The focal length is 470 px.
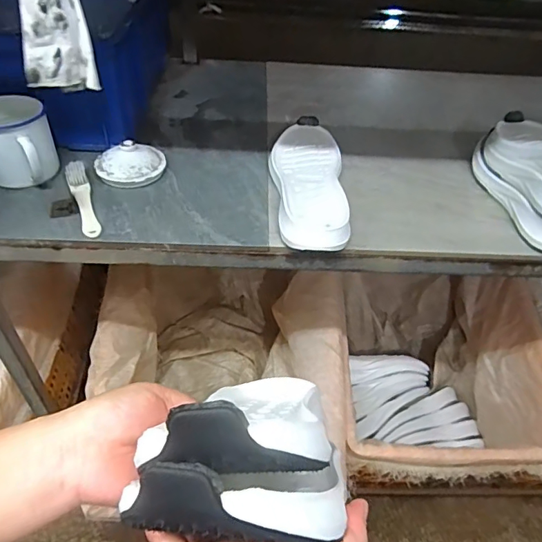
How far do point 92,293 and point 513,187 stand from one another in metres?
1.089

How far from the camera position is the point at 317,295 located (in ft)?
3.288

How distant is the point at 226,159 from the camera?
769mm

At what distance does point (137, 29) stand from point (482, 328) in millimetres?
1046

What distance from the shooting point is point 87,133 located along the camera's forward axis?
737mm

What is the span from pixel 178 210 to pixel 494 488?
114.6cm

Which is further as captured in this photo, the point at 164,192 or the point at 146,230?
the point at 164,192

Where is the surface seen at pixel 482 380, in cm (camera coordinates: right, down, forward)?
(53.6, 27.9, 120.1)

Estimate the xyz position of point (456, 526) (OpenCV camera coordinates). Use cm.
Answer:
(50.8, 69.8, 129.3)

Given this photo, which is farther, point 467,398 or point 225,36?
point 225,36

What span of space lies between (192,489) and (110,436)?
0.110 meters

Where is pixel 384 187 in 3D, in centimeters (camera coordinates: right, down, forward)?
(17.5, -12.8, 72.6)

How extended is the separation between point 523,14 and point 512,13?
0.128 feet

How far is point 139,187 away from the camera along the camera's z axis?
0.692 meters

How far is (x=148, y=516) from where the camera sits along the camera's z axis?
0.662 ft

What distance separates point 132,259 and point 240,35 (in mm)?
1276

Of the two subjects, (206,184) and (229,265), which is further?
(206,184)

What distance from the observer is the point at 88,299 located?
1.337 metres

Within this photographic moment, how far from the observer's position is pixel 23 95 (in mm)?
679

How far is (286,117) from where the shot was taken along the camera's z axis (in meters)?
0.915

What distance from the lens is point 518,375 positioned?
110.0cm

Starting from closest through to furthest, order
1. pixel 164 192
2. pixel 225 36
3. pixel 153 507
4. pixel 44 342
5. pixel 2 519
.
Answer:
pixel 153 507
pixel 2 519
pixel 164 192
pixel 44 342
pixel 225 36

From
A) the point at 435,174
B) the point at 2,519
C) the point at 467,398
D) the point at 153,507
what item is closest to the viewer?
the point at 153,507
